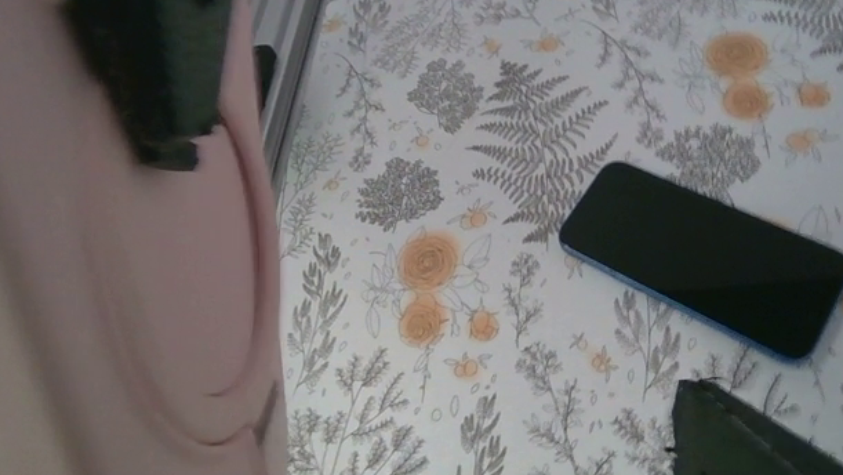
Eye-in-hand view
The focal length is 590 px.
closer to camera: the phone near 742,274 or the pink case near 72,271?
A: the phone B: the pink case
B
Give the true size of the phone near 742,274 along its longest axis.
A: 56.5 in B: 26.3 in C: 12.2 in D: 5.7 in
D
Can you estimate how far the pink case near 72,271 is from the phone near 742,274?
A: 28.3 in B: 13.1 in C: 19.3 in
B
